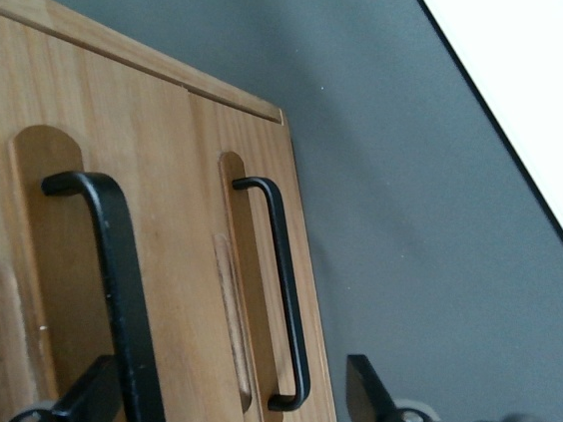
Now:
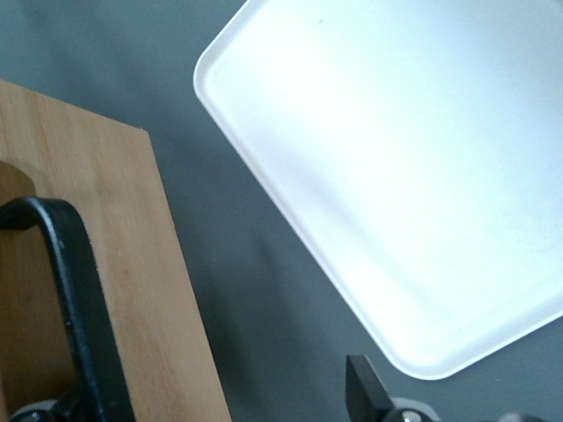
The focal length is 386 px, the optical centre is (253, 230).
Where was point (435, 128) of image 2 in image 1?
out of view
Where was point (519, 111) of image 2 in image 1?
out of view
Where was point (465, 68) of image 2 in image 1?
out of view
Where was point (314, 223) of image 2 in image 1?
[549, 154]
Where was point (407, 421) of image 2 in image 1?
on the gripper
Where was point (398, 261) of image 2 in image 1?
out of view
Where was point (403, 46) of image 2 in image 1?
out of view
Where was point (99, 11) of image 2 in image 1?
out of view
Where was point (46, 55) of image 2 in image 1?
out of view
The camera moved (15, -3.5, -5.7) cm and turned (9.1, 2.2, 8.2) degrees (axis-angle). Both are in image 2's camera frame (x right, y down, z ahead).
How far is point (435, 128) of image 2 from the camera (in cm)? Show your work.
In image 1: out of view, so can't triangulate
Depth ≈ 31.6 cm
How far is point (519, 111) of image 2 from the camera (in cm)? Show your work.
In image 1: out of view, so can't triangulate
Depth ≈ 29.0 cm
